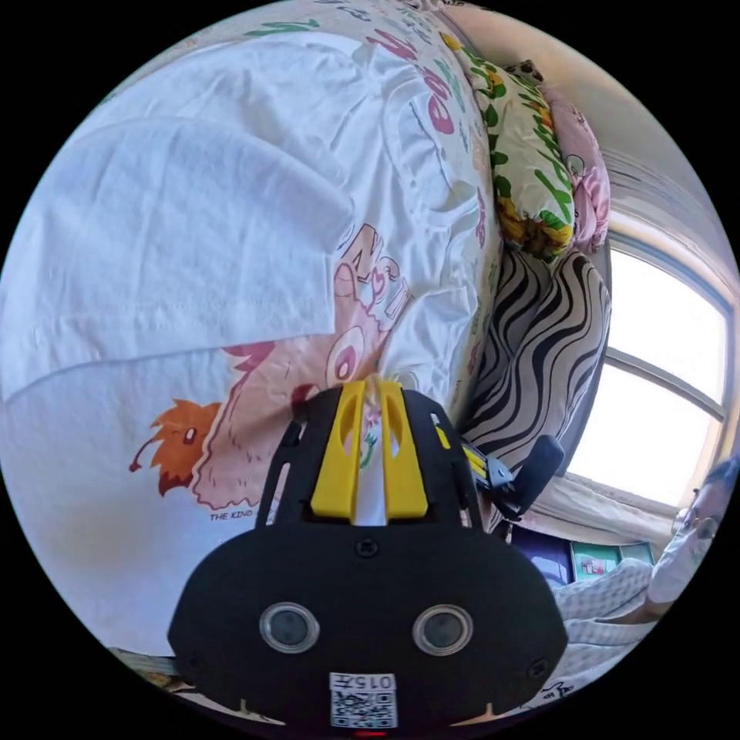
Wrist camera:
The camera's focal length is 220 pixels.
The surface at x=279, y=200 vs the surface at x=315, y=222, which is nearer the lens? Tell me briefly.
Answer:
I'd say the surface at x=279, y=200.
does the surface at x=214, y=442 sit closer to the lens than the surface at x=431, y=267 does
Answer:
yes
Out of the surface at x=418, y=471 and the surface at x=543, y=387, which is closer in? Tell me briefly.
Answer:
the surface at x=418, y=471
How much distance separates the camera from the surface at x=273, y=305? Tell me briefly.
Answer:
That's 3.9 in.
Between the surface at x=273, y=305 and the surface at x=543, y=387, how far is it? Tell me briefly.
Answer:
Approximately 24.9 in.
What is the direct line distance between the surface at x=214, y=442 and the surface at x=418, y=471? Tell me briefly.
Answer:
Somewhere around 3.8 in.
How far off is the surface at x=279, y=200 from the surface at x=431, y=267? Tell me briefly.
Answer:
They're about 6.9 in apart.
